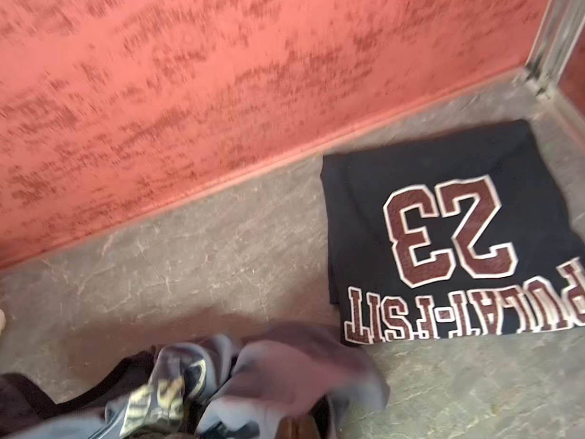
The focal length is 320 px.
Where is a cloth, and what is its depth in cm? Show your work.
Pixel: (457, 253)
Endpoints: (442, 136), (474, 335)
Apparent size = √((474 − 442)² + (335 − 136)²) = 202 px
True size ≈ 22.2 cm
Distance = focal length × true size / apparent size = 320 × 22.2 / 202 = 35.2 cm
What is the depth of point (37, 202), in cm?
51.1
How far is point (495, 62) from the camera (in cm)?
46.1
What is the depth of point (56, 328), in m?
0.529
